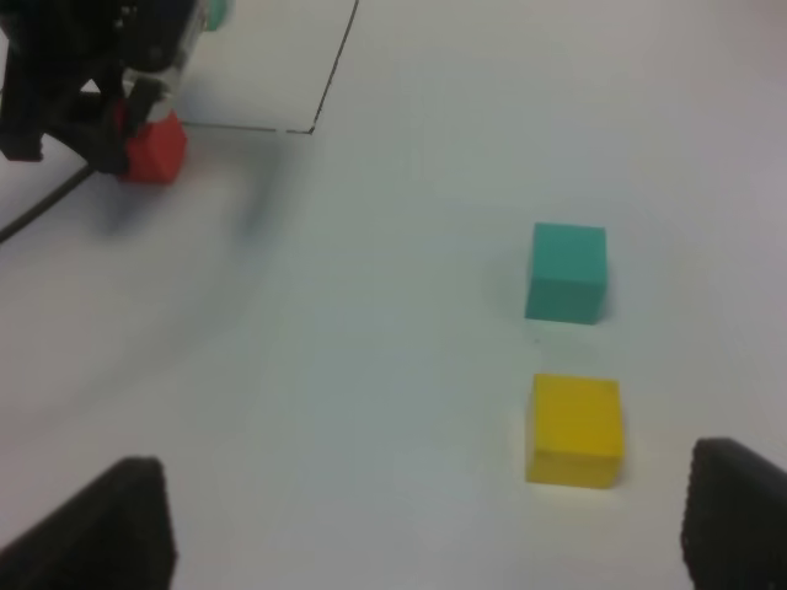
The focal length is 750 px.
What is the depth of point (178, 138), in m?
0.514
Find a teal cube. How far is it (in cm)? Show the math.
Pixel: (567, 272)
Endpoints: (564, 321), (574, 225)
Size in the image = √((574 - 564)² + (321 - 225)²) = 97 px
Actual size ≈ 5.4 cm
Distance = focal length × actual size / size in the image = 750 × 5.4 / 97 = 41.8 cm
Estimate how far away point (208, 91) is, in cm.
56.9
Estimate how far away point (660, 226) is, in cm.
47.0
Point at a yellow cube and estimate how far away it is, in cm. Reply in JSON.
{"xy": [574, 430], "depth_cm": 34.6}
